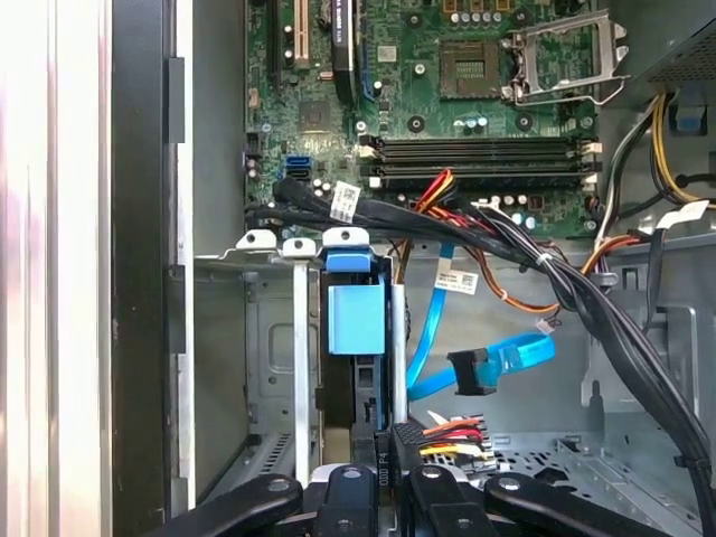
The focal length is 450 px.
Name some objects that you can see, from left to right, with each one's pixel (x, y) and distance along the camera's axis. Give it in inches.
1. green motherboard: [426, 71]; 12.3 in
2. metal CPU socket bracket: [525, 88]; 12.0 in
3. gray metal computer case: [572, 414]; 12.5 in
4. black cable bundle: [630, 352]; 8.0 in

